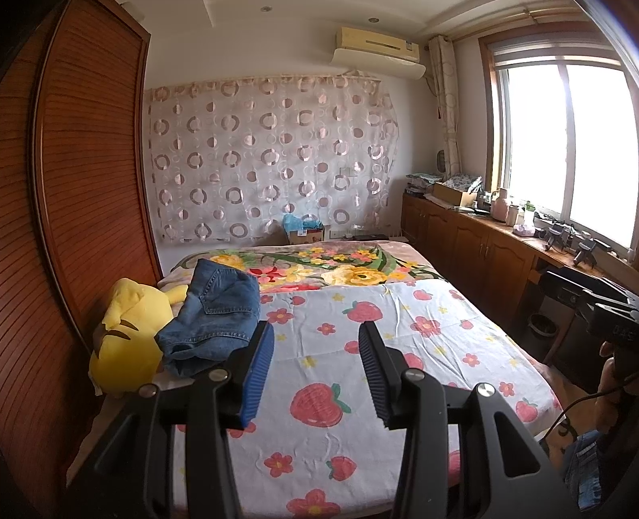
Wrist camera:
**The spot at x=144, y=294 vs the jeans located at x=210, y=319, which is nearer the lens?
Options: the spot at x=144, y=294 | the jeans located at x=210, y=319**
the jeans located at x=210, y=319

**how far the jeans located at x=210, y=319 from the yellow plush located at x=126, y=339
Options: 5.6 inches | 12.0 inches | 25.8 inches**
12.0 inches

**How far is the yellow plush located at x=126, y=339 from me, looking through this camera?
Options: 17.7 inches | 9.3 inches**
17.7 inches

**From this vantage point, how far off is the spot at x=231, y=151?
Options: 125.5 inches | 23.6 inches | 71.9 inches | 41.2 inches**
71.9 inches

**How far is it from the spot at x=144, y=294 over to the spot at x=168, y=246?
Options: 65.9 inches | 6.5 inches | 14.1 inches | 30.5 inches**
65.9 inches

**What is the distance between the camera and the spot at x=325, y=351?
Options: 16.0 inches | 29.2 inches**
16.0 inches

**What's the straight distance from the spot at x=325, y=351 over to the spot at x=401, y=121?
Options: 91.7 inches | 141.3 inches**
91.7 inches

